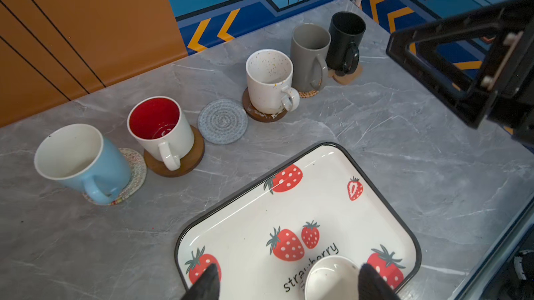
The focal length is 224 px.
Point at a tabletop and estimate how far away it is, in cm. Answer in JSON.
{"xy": [410, 148], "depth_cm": 49.7}
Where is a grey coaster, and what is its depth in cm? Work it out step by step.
Pixel: (222, 121)
Edge pixels: (201, 134), (244, 110)
Size in pixels = sqrt((244 - 201)^2 + (134 - 110)^2) = 49 px
True size: about 10.1 cm
Depth = focal length * true size / size in pixels = 224 * 10.1 / 49 = 46.2 cm
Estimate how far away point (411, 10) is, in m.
0.664
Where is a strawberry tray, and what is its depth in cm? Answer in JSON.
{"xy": [241, 231], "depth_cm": 38.6}
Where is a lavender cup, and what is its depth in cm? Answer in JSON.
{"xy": [331, 296], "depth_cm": 34.6}
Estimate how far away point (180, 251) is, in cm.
35.3
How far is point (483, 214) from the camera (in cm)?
44.1
